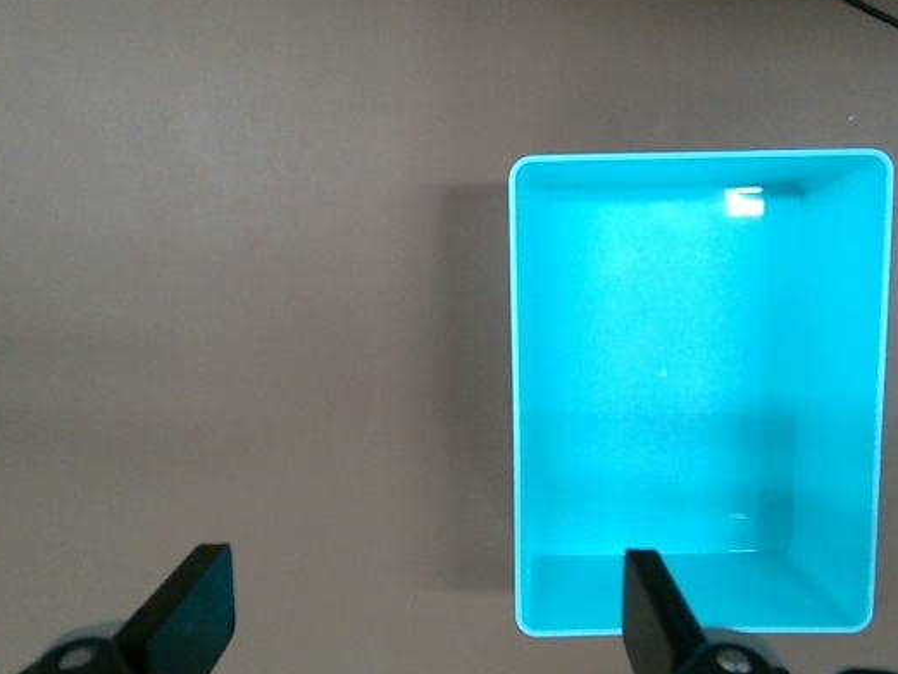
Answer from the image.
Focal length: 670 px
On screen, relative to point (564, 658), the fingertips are higher.
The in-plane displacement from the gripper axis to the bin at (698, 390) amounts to 190 mm right and 38 mm down.
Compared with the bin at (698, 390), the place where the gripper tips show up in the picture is lower.
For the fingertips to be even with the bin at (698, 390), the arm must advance 364 mm.
